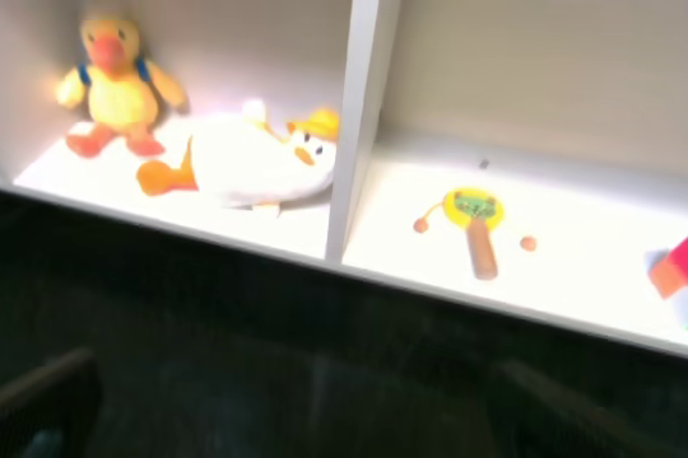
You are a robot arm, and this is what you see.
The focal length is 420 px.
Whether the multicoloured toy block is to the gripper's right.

Yes

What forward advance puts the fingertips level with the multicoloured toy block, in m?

~0.158 meters

